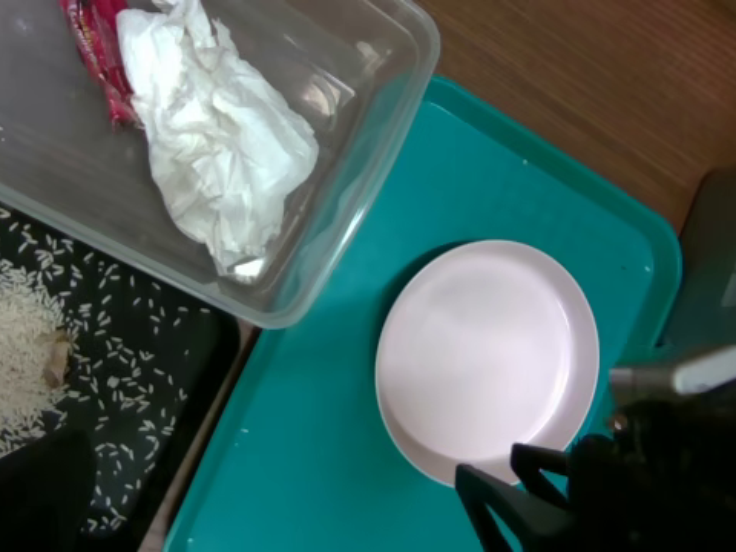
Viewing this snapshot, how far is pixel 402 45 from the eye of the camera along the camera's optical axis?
0.275 m

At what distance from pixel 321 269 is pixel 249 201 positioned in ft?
0.279

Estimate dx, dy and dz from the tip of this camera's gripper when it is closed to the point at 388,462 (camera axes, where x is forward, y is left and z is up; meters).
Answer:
(0.280, -0.022, -0.106)

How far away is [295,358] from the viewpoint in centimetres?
35.0

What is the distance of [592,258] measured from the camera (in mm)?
425

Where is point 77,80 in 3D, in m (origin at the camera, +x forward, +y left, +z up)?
(0.298, 0.181, 0.122)

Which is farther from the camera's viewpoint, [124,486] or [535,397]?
[535,397]

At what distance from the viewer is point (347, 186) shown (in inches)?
11.82

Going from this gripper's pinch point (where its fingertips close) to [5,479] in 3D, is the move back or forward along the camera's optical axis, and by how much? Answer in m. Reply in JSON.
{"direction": "back", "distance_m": 0.028}

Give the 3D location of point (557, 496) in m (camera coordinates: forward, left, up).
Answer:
(0.246, -0.092, -0.107)

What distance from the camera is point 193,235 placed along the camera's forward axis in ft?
0.960

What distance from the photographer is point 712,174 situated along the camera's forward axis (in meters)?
0.464

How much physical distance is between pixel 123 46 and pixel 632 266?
1.366ft

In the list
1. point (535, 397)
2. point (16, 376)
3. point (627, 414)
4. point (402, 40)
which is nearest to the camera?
point (627, 414)

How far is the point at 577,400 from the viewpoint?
1.354ft

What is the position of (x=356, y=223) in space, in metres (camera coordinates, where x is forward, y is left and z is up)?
(0.253, 0.006, 0.027)

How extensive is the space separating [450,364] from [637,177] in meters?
0.234

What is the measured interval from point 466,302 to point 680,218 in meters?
0.225

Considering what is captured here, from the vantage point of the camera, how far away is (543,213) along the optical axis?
0.409 m

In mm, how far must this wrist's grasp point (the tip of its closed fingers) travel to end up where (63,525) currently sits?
48

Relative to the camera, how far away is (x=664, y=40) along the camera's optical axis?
1.461ft

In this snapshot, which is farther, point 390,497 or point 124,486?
point 390,497

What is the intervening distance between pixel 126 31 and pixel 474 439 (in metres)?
0.362

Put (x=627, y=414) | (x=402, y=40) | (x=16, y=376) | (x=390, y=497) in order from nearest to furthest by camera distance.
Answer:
(x=627, y=414) < (x=402, y=40) < (x=16, y=376) < (x=390, y=497)

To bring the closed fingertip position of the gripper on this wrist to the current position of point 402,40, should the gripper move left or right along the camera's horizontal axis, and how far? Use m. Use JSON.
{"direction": "right", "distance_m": 0.026}

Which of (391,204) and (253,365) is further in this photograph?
(391,204)

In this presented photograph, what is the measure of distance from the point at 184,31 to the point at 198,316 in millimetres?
175
